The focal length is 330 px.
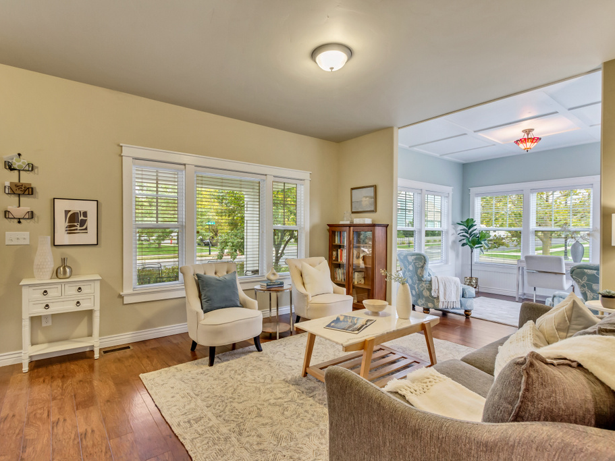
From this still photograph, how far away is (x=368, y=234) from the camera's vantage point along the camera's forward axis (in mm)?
4658

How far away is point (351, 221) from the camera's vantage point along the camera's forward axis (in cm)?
505

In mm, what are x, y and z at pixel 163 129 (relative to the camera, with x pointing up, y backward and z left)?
(1168, -3729, 1670)

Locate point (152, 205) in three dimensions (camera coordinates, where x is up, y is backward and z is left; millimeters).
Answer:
(288, -3723, 1785)

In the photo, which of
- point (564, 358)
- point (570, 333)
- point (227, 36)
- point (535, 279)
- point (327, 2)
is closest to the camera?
point (564, 358)

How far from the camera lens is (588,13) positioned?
2.19 meters

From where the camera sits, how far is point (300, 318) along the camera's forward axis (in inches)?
170

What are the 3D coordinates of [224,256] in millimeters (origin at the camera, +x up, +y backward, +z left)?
(-338, -4269, 1097)

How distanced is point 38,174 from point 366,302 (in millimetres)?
3293

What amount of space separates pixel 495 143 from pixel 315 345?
15.0ft

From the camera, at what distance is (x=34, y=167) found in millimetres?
3006

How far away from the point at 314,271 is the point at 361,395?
3.04 m

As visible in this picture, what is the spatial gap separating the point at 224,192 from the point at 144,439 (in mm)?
2934

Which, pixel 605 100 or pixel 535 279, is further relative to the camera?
pixel 535 279

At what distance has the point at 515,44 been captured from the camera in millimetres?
2550

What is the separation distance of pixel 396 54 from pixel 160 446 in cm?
323

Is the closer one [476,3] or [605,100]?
[476,3]

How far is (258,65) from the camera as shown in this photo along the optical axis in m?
2.91

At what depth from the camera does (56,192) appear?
3.11 metres

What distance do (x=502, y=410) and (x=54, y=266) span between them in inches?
146

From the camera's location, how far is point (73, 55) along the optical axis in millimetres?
2714

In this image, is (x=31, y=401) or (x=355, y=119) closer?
(x=31, y=401)

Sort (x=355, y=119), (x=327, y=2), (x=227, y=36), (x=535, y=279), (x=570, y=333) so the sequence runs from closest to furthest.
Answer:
(x=570, y=333)
(x=327, y=2)
(x=227, y=36)
(x=355, y=119)
(x=535, y=279)
